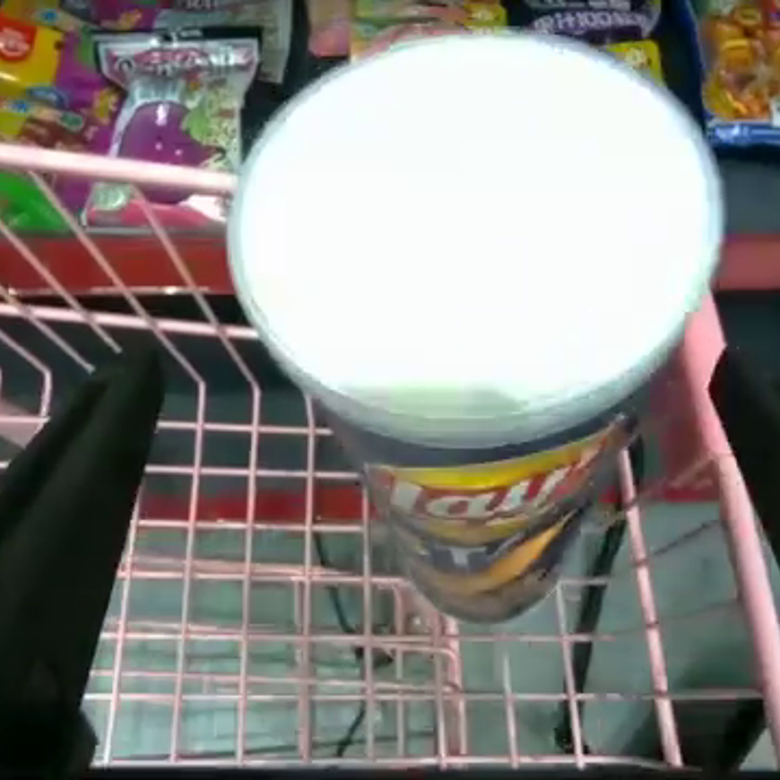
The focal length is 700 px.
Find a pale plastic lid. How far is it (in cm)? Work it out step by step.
Position in the image: (473, 230)
Edges: (228, 239), (720, 239)
Apparent span = 720 - 228 = 492 px
Real span ≈ 7.2 cm
Distance = focal length × real span / apparent span = 700 × 7.2 / 492 = 10.2 cm
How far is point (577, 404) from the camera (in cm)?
9.4
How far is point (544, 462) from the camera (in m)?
0.109
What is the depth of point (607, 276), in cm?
9.7
